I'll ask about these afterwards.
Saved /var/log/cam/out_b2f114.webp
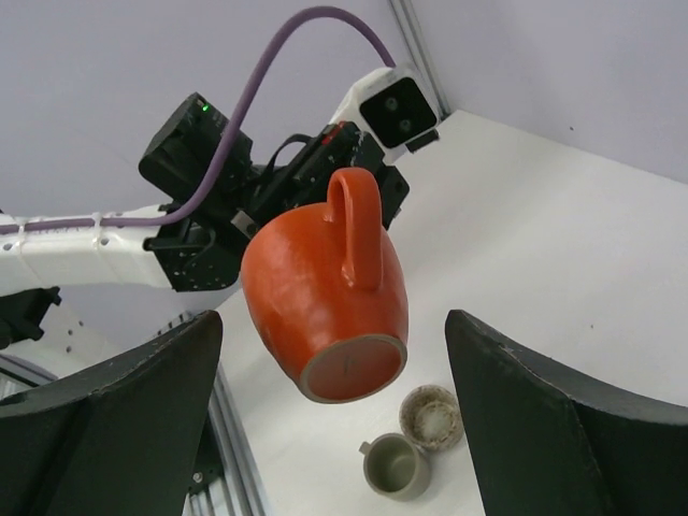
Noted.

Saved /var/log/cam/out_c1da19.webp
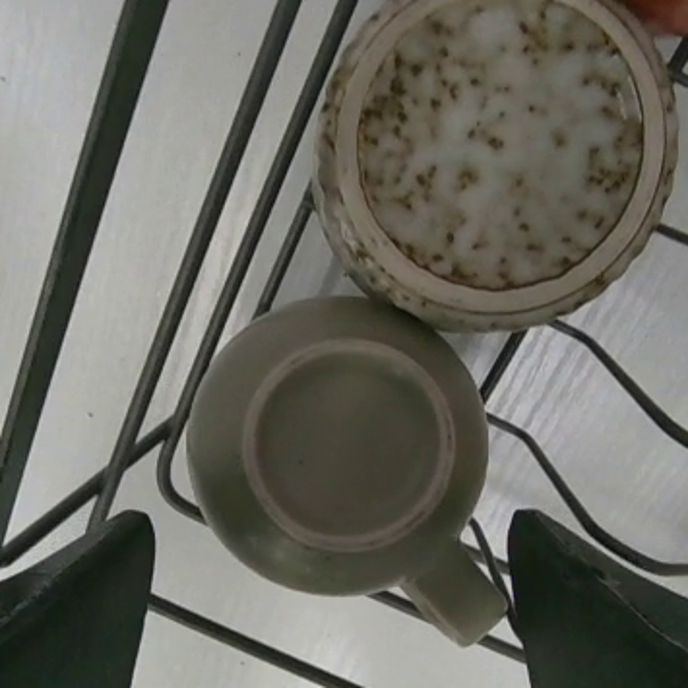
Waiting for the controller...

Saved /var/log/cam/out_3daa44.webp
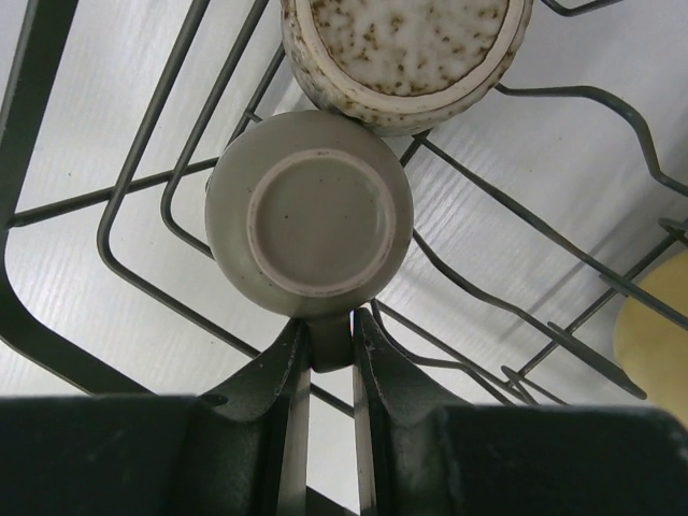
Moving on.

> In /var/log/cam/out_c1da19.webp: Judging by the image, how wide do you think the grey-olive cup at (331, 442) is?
Approx. 6.0 centimeters.
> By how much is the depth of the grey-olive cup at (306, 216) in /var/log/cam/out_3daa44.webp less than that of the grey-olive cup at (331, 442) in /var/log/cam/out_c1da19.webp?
3.0 centimeters.
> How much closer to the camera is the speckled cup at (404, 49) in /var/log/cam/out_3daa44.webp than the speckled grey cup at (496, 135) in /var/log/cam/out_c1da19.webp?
2.8 centimeters.
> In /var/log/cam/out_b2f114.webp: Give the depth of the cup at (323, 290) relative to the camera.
Approx. 13.4 centimeters.
